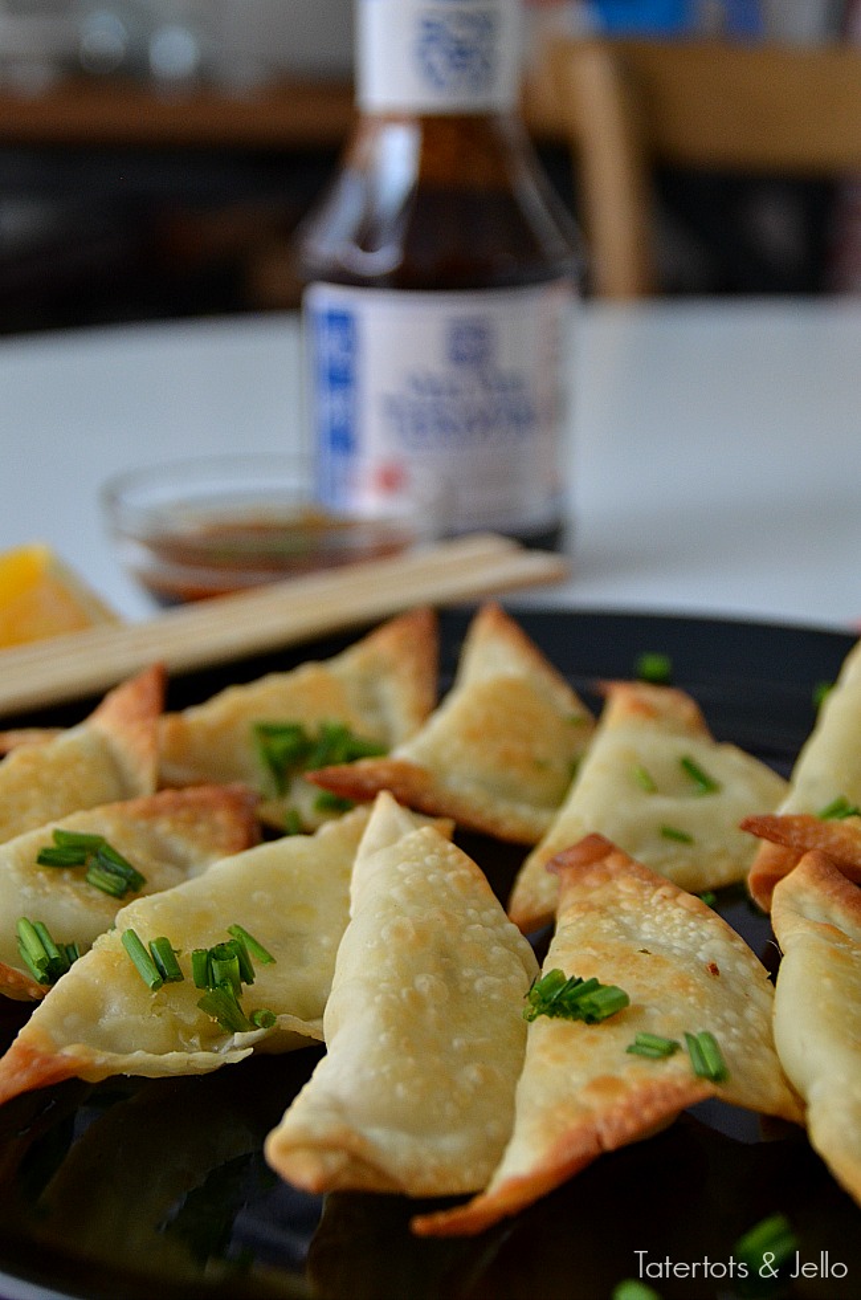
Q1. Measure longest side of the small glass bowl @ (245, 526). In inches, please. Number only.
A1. 3.7

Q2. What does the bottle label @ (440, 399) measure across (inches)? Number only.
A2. 2.7

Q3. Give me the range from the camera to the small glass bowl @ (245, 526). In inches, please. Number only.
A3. 29.4

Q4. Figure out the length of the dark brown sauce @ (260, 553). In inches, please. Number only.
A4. 3.1

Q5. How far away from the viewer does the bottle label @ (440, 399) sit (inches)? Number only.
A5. 27.9

